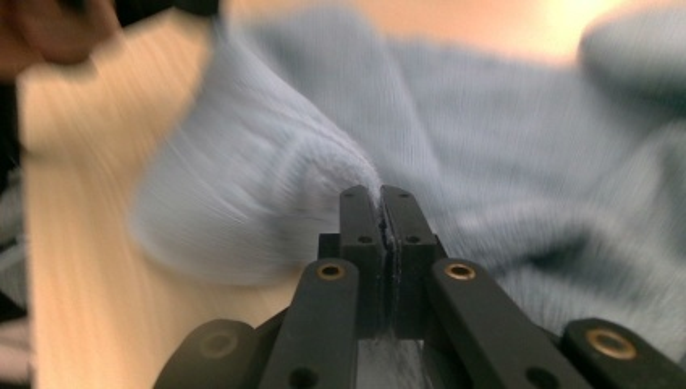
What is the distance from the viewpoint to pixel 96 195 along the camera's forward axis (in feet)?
0.867

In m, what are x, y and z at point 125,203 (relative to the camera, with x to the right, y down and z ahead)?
(-0.158, 0.007, 0.254)

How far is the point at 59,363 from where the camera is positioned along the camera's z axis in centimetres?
18.1

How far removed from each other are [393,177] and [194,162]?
0.117 meters

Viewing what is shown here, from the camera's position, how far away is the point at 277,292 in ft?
0.637

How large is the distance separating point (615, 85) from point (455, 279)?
25.6 cm

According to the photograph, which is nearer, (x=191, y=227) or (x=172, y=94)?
(x=191, y=227)

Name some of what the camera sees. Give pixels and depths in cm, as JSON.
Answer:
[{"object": "towel", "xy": [486, 122], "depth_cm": 24.6}]

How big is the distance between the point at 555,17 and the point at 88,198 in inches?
17.32

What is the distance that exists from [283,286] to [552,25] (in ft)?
1.111

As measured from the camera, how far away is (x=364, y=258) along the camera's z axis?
80 mm

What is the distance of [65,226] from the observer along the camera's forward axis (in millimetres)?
248

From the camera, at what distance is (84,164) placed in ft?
0.960

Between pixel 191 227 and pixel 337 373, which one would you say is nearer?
pixel 337 373

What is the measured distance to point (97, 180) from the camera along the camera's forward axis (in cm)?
27.6

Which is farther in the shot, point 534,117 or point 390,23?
point 390,23

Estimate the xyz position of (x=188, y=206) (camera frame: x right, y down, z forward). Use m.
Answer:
(-0.083, 0.007, 0.189)

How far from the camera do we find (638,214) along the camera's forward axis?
0.186 m
